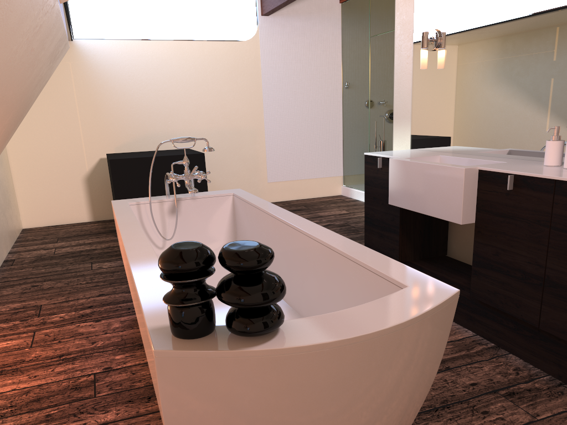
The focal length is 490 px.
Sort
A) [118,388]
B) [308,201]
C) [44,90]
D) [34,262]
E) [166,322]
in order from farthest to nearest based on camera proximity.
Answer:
[308,201], [44,90], [34,262], [118,388], [166,322]

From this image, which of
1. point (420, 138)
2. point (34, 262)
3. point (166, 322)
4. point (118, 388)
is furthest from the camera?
point (34, 262)

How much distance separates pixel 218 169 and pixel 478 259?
4072 mm

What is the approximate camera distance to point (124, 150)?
18.0 ft

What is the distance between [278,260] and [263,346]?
1313mm

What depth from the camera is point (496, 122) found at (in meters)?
2.59

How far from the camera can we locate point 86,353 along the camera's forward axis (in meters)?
2.46

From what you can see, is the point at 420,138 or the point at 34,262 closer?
the point at 420,138

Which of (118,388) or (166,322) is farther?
(118,388)

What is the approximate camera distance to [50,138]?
17.1 feet

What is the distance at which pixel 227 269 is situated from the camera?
1.03m

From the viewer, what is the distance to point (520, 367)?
2.17 meters

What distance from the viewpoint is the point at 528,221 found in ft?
6.68

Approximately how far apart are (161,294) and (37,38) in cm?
120

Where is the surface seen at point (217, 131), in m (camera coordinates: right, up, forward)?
(-0.78, 1.19, 5.83)

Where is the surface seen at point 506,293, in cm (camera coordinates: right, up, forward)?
(101, -28, 222)

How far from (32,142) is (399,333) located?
5095 mm

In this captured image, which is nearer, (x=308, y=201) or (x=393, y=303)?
(x=393, y=303)

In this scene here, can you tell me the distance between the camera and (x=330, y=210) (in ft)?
18.5

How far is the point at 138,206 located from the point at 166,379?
75.6 inches

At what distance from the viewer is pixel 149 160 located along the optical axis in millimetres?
4545

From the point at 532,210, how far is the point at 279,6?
417 cm

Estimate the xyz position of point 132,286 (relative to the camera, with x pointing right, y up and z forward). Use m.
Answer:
(-0.51, -0.18, 1.67)
